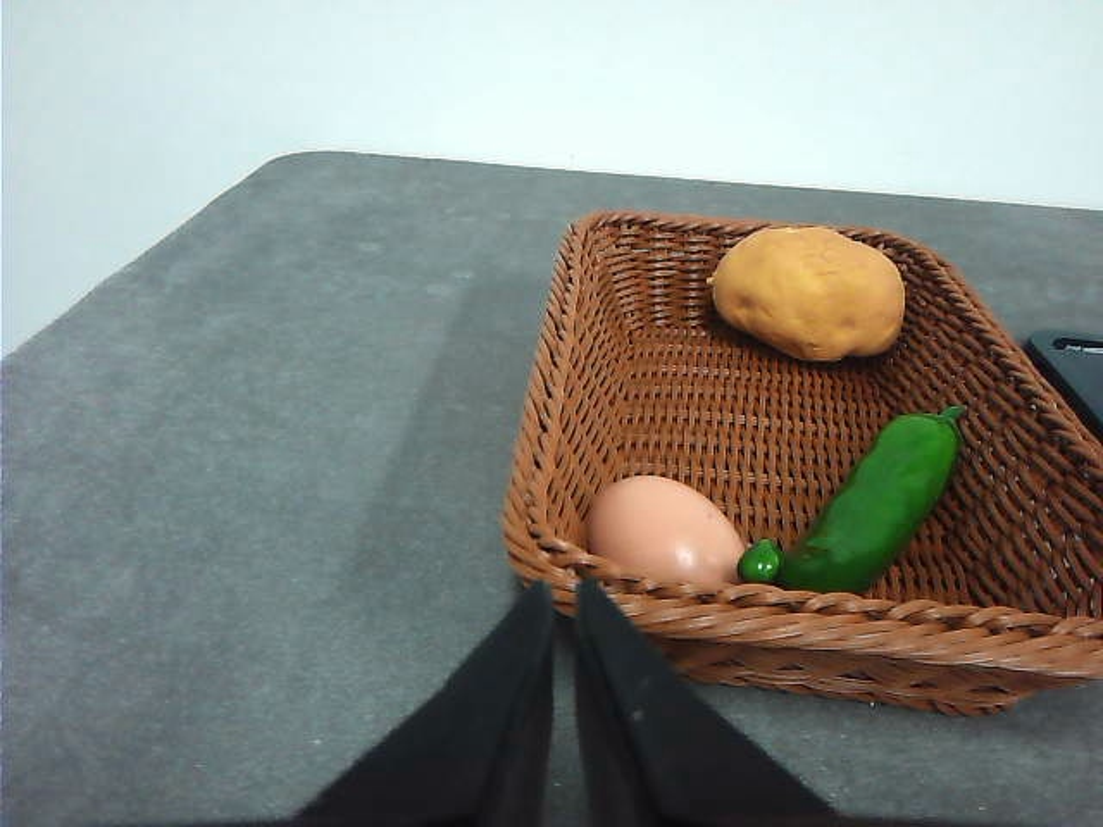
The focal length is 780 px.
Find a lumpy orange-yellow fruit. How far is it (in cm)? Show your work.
Position in the image: (810, 292)
Endpoints: (724, 256), (898, 329)
Apparent size = sqrt((898 - 724)^2 + (329 - 256)^2) = 189 px
Real size: about 9.2 cm
Depth = focal length * real size / apparent size = 780 * 9.2 / 189 = 38.0 cm
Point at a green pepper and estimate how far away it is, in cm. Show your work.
Position in the image: (890, 491)
Endpoints: (844, 484), (901, 548)
Apparent size = sqrt((901 - 844)^2 + (548 - 484)^2) = 86 px
Real size: about 2.9 cm
Depth = focal length * real size / apparent size = 780 * 2.9 / 86 = 26.3 cm
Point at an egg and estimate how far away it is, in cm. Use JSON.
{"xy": [648, 524], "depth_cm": 24.3}
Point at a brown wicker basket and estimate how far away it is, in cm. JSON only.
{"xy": [983, 619], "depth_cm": 19.6}
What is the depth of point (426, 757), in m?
0.076
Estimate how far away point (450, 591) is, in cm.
27.8
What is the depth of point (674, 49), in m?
0.654
